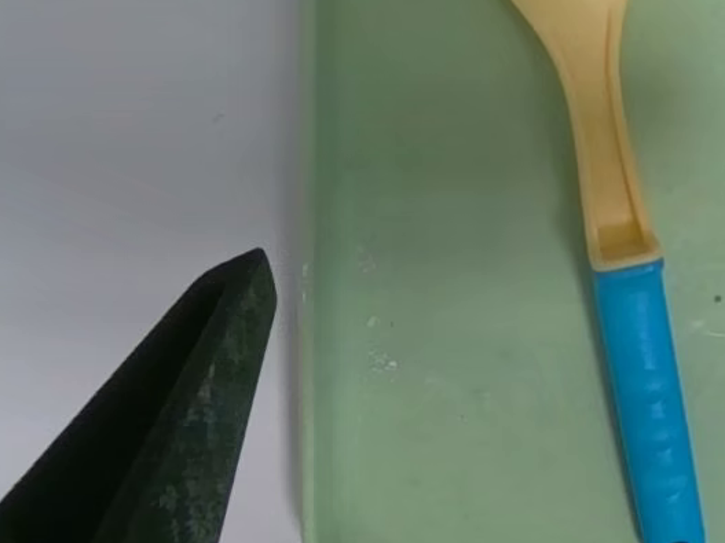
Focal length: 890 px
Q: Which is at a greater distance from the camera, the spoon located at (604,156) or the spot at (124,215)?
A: The spot at (124,215).
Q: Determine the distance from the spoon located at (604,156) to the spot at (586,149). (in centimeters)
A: Roughly 0.4 cm.
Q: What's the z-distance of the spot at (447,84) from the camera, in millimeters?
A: Roughly 183 mm.
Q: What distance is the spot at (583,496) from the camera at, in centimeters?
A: Roughly 19.7 cm.
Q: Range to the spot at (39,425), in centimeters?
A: Roughly 21.4 cm.
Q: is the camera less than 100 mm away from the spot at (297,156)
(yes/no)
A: No.
